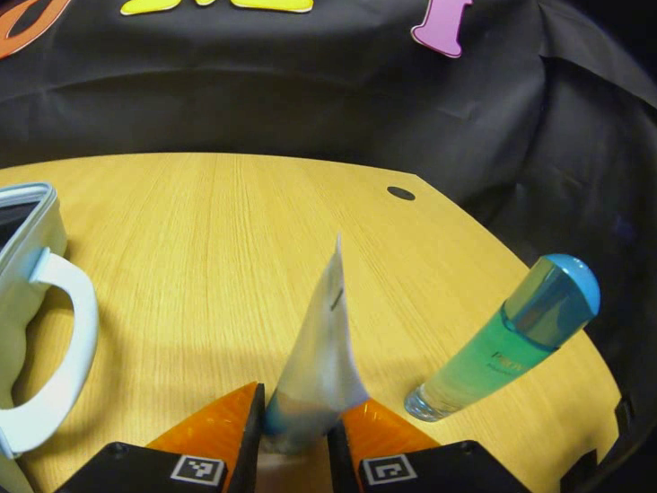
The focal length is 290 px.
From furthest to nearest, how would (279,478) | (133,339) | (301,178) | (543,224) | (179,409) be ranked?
(543,224)
(301,178)
(133,339)
(179,409)
(279,478)

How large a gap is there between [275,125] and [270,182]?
0.174 m

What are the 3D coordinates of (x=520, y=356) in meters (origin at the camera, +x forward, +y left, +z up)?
(0.097, -0.086, -0.052)

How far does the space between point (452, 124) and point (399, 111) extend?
5.49 inches

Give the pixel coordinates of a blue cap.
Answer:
(556, 300)

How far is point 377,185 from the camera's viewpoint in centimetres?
51.1

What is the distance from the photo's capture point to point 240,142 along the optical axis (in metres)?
0.496

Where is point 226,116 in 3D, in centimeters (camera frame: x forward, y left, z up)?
(45.0, 17.6, 27.3)

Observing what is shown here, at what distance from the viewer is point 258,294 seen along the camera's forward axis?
0.219 metres

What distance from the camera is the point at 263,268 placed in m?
0.248

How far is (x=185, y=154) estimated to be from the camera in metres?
0.451

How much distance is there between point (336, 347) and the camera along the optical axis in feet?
0.296

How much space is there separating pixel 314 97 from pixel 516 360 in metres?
0.539

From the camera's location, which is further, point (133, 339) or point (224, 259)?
point (224, 259)

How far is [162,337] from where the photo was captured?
161 millimetres

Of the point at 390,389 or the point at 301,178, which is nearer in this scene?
the point at 390,389

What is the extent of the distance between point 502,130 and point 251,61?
625 millimetres

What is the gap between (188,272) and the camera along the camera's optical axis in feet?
0.720

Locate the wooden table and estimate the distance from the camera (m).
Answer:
[230,225], 0.292 m
